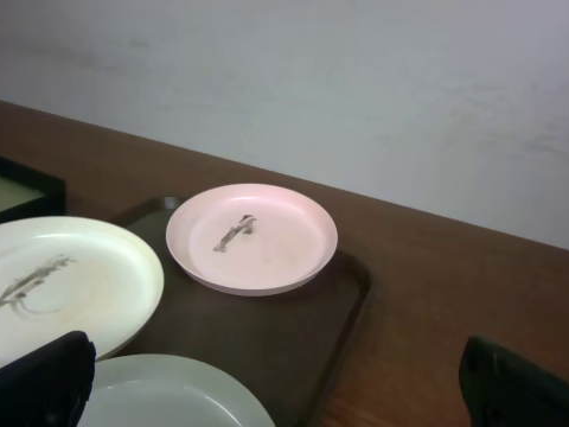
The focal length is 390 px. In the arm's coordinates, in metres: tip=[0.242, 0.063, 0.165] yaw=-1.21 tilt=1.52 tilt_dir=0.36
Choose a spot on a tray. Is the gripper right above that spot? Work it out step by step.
Tray: pixel (255, 320)
Going straight down, the gripper lands: below the image
Error right in the image ≈ 0.000 m
Error up in the image ≈ 0.196 m
Image right, in the arm's axes = (cos(yaw), sin(yaw)) = (cos(-1.21), sin(-1.21)) = (0.353, -0.936)
Image up, in the arm's axes = (-sin(yaw), cos(yaw)) = (0.936, 0.353)
Move = error right × image right + error up × image up = 0.000 × (0.353, -0.936) + 0.196 × (0.936, 0.353) = (0.183, 0.069) m
Goal = tip + move = (0.242, 0.063) + (0.183, 0.069) = (0.425, 0.132) m
Distance to move = √(0.183² + 0.069²) = 0.196 m
Lined up (within 0.02 m)? 0.196 ≥ 0.02, so no
